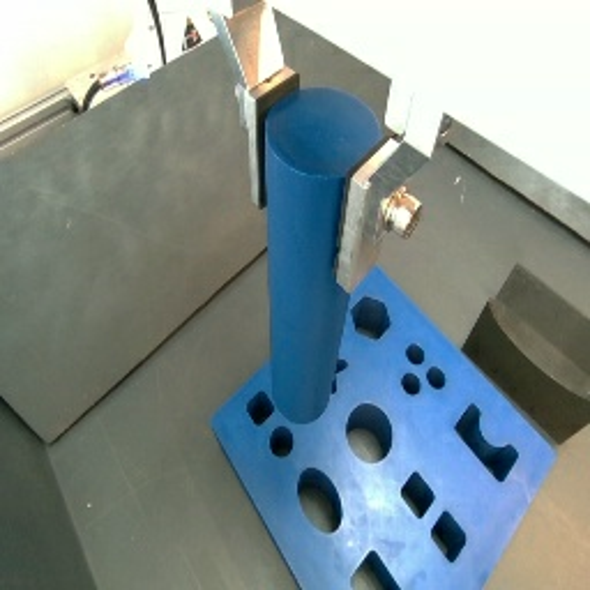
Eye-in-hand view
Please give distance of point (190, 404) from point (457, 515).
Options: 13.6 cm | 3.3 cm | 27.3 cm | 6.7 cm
27.3 cm

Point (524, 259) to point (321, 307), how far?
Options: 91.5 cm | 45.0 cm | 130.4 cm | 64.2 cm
45.0 cm

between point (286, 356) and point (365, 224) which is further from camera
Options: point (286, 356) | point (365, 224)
point (286, 356)

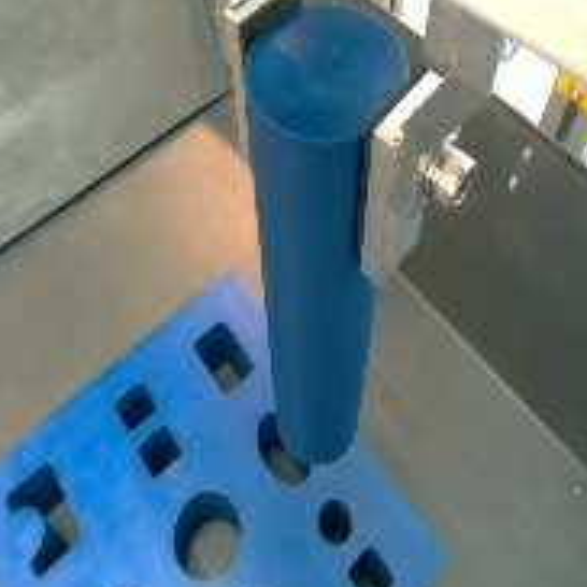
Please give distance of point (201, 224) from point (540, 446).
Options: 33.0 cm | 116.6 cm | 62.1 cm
33.0 cm

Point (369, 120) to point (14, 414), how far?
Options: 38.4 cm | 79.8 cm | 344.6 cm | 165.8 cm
38.4 cm

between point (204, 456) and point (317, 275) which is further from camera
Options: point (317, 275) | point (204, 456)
point (204, 456)

